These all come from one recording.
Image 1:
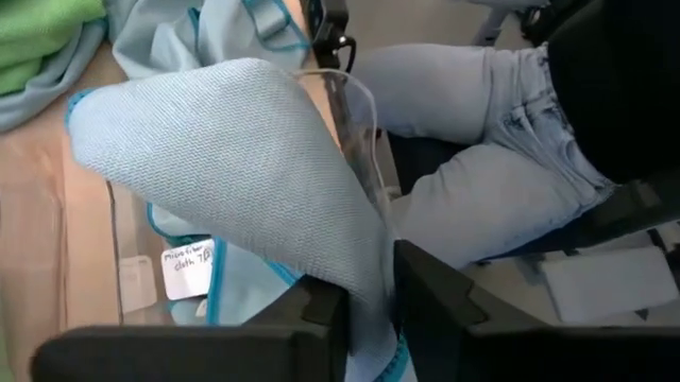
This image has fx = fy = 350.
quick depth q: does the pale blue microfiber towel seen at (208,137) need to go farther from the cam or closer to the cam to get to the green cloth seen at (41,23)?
farther
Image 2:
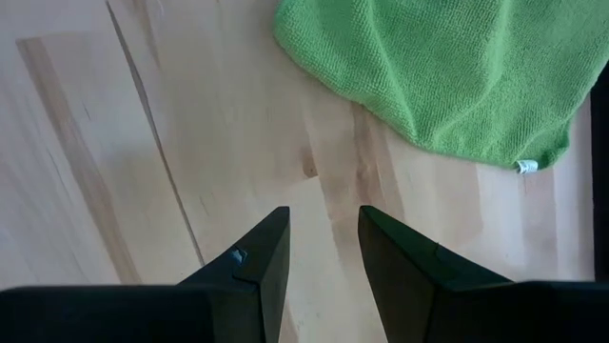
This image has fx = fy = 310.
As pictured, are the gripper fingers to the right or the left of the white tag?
left
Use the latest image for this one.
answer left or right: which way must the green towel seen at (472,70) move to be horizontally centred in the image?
left
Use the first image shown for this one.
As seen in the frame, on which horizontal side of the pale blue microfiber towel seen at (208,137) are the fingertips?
right
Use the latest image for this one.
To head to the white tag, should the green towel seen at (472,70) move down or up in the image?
down
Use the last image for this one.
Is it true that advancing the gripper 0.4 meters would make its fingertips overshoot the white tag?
yes
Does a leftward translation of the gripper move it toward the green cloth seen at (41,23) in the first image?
yes
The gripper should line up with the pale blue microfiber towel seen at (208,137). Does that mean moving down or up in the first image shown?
up
